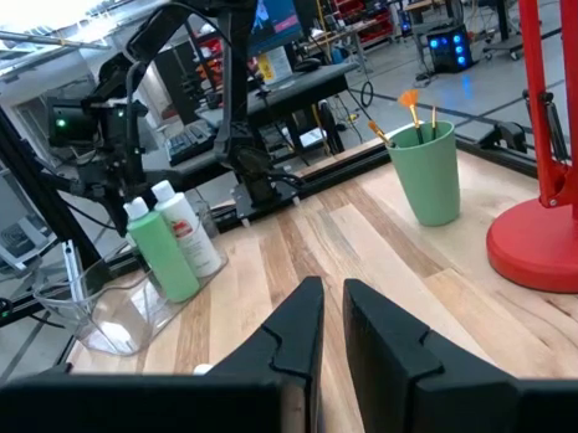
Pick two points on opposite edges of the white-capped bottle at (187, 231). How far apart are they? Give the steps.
Actual size ≈ 16.4 cm
Endpoints: (159, 184), (213, 273)
Size in pixels = √((213 - 159)² + (273 - 184)²) = 104 px
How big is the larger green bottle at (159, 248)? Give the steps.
Actual size ≈ 16.2 cm
Endpoints: (132, 202), (188, 296)
Size in pixels = √((188 - 132)² + (296 - 202)²) = 109 px
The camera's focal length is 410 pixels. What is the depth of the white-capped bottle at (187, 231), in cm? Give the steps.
Depth = focal length · actual size / size in pixels = 410 · 16.4 / 104 = 64.7 cm
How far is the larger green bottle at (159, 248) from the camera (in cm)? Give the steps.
Depth = focal length · actual size / size in pixels = 410 · 16.2 / 109 = 60.9 cm
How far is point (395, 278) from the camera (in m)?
0.484
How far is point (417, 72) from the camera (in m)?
5.043
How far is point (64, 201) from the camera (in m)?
0.742
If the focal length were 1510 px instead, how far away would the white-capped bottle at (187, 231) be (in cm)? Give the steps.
Depth = focal length · actual size / size in pixels = 1510 · 16.4 / 104 = 238.1 cm
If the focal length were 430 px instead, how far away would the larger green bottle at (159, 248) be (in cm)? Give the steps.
Depth = focal length · actual size / size in pixels = 430 · 16.2 / 109 = 63.9 cm
